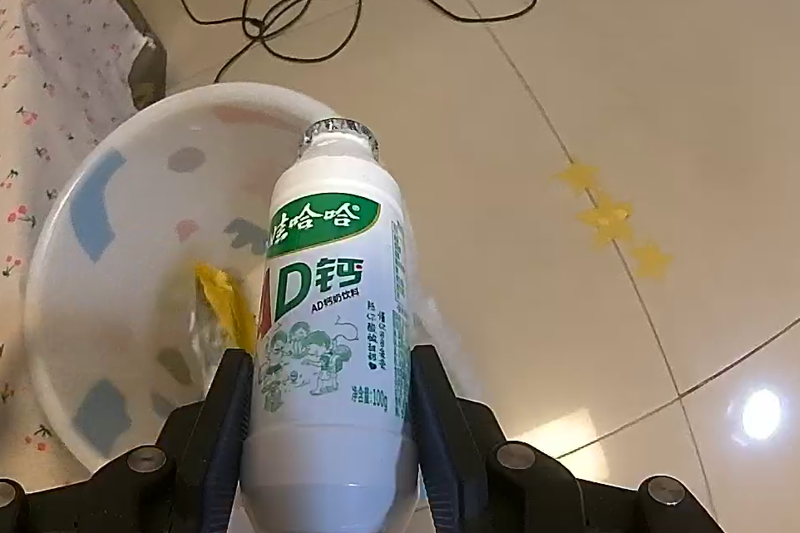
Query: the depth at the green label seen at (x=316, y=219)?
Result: approximately 12.2 cm
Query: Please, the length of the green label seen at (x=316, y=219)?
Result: approximately 2.8 cm
